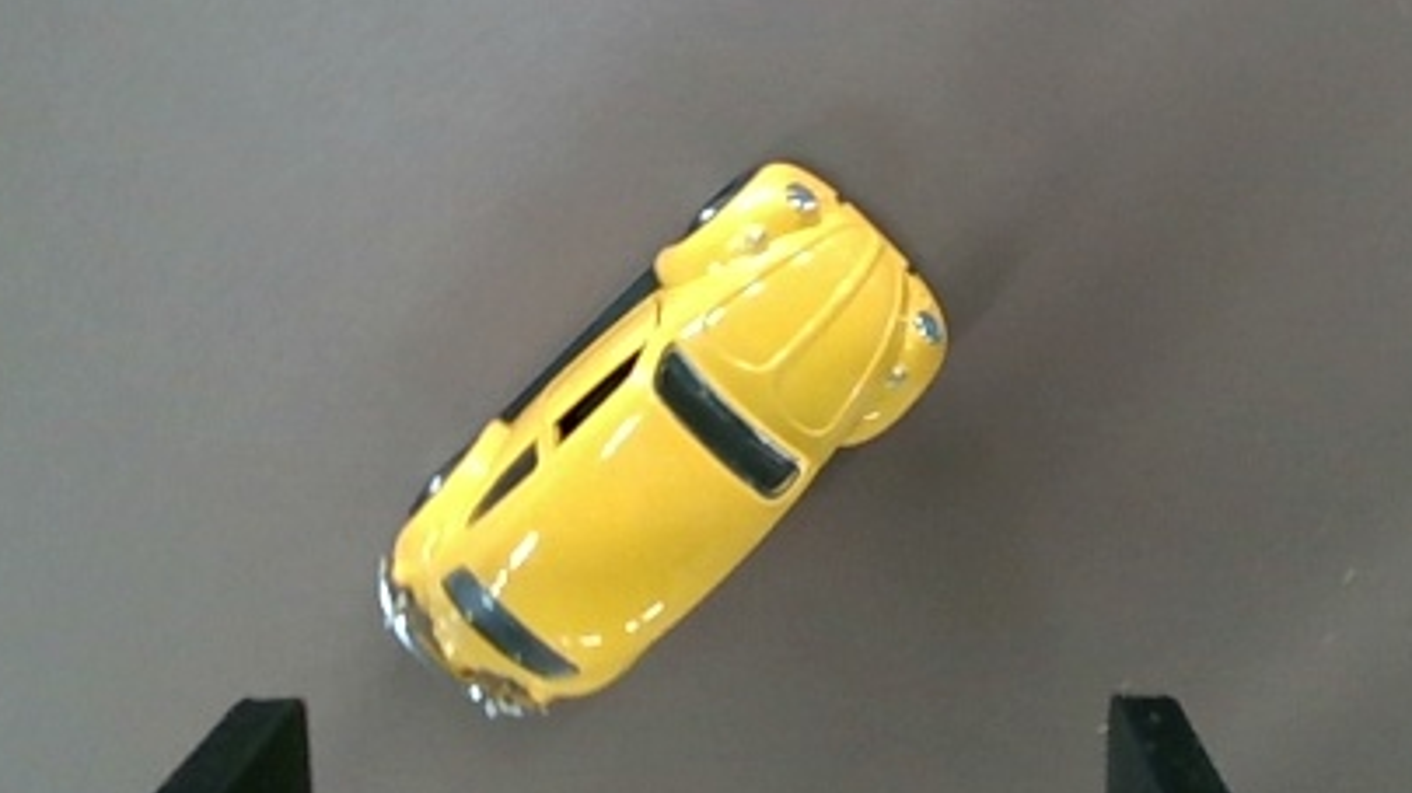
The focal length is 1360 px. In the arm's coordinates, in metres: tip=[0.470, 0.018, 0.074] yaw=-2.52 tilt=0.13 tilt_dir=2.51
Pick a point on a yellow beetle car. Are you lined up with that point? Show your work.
Yellow beetle car: pixel (665, 438)
Where the gripper would land: (718, 551)
Gap right in the picture ≈ -0.007 m
Gap up in the picture ≈ 0.019 m
Picture right, in the arm's axes = (cos(yaw), sin(yaw)) = (cos(-2.52), sin(-2.52)) = (-0.813, -0.582)
Picture up, in the arm's axes = (-sin(yaw), cos(yaw)) = (0.582, -0.813)
Move = gap right × picture right + gap up × picture up = -0.007 × (-0.813, -0.582) + 0.019 × (0.582, -0.813) = (0.017, -0.011) m
Target = tip + move = (0.470, 0.018) + (0.017, -0.011) = (0.487, 0.007) m
Length of the move = √(0.017² + (-0.011)²) = 0.02025 m
Lined up (within 0.02 m)? 0.02025 ≥ 0.02, so no
